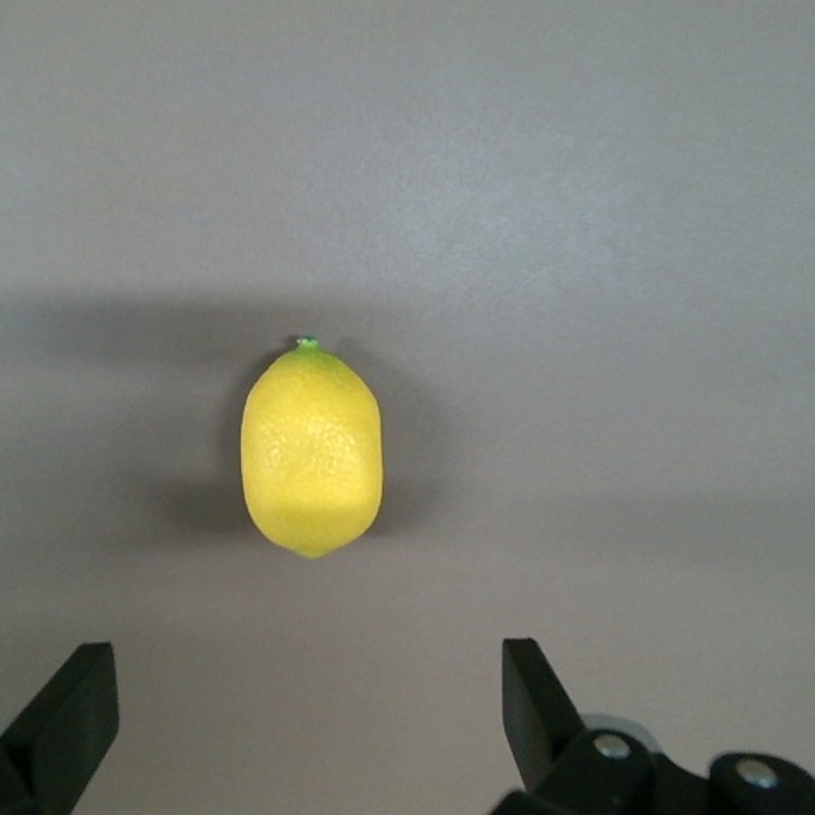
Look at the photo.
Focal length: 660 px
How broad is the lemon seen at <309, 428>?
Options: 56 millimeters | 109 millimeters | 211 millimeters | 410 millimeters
56 millimeters
